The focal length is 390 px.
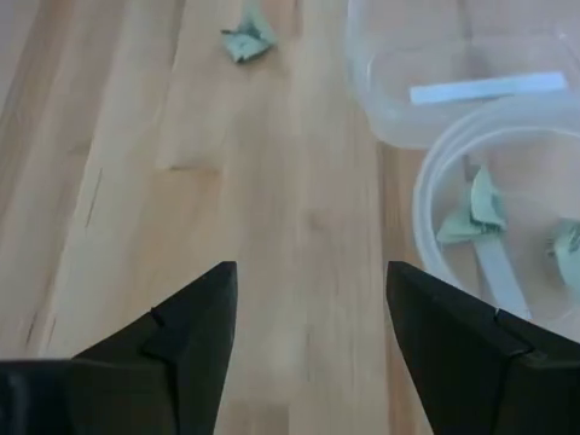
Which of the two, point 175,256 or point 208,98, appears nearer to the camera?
point 175,256

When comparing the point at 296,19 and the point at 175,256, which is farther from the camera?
the point at 296,19

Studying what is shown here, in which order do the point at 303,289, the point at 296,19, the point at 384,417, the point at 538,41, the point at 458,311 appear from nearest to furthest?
1. the point at 458,311
2. the point at 384,417
3. the point at 303,289
4. the point at 538,41
5. the point at 296,19

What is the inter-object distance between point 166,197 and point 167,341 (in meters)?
0.173

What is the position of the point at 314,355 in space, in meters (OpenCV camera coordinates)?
(0.012, 0.065, 0.184)

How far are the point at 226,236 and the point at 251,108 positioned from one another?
8.2 cm

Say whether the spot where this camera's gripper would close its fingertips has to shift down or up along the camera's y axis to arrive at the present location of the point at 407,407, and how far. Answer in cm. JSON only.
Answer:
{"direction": "down", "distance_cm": 6.5}

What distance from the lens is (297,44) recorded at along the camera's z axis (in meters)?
0.253

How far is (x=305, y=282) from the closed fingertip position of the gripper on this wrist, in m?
0.089

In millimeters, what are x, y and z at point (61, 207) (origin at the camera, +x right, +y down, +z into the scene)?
(-138, -6, 233)

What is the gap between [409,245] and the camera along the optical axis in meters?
0.196

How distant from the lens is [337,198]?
21.1 centimetres

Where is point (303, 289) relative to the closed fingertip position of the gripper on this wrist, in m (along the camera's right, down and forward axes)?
(-0.002, 0.018, 0.087)

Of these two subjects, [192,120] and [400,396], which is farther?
[192,120]

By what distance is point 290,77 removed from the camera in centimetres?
24.3

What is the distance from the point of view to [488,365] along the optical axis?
6.5 cm

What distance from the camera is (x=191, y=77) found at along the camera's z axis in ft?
0.835

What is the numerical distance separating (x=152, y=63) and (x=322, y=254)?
0.177m

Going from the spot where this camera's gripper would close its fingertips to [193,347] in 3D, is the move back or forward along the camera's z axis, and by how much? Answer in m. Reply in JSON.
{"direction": "back", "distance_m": 0.041}

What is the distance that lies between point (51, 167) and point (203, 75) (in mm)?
113

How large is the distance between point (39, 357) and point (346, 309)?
6.34 inches

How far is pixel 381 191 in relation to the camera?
0.209 meters

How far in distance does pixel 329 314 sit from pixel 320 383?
31 mm

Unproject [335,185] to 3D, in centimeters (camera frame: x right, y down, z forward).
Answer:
(2.4, -1.7, 21.3)

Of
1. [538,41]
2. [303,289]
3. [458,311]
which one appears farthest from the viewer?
[538,41]

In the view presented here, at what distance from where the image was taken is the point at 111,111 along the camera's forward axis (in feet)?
0.833

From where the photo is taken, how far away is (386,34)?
246 millimetres
